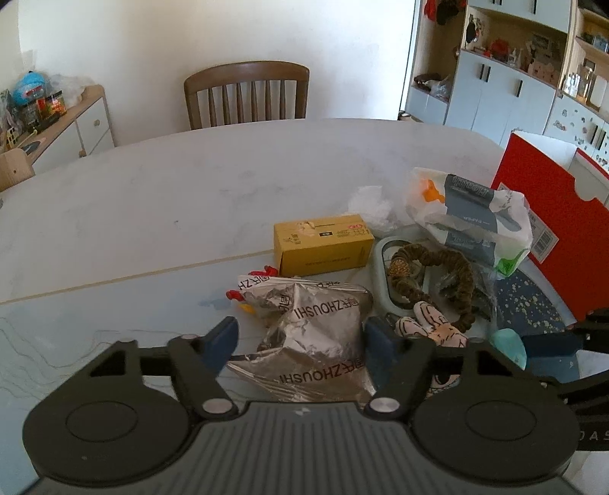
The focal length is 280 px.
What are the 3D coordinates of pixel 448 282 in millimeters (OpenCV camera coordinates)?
(106, 20, 186)

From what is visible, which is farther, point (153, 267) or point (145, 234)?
point (145, 234)

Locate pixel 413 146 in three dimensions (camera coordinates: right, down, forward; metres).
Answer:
(0.184, -0.178, 0.418)

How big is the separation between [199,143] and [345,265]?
306 millimetres

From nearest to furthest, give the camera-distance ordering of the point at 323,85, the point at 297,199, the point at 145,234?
the point at 145,234 → the point at 297,199 → the point at 323,85

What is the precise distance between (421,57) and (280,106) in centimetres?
240.6

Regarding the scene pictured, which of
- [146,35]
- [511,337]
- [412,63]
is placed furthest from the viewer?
[412,63]

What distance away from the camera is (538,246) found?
233 mm

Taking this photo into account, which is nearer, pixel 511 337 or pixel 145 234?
pixel 511 337

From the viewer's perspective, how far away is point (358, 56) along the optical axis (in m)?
0.979

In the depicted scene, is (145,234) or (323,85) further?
(323,85)

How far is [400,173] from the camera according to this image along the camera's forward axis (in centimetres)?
34.9

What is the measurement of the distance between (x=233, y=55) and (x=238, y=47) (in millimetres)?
37

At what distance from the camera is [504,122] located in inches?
63.79

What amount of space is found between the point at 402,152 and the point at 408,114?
110.19 inches

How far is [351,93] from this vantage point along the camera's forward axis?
1108 millimetres

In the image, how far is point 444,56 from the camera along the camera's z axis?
2206 millimetres

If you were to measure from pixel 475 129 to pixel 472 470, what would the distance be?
2647 mm

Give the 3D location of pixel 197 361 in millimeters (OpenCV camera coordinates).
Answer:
(-32, 33, 79)

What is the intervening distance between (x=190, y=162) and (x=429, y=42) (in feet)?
10.350

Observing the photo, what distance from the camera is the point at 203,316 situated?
192 mm

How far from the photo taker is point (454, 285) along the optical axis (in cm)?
18.5

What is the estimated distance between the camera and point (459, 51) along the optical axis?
1729 millimetres
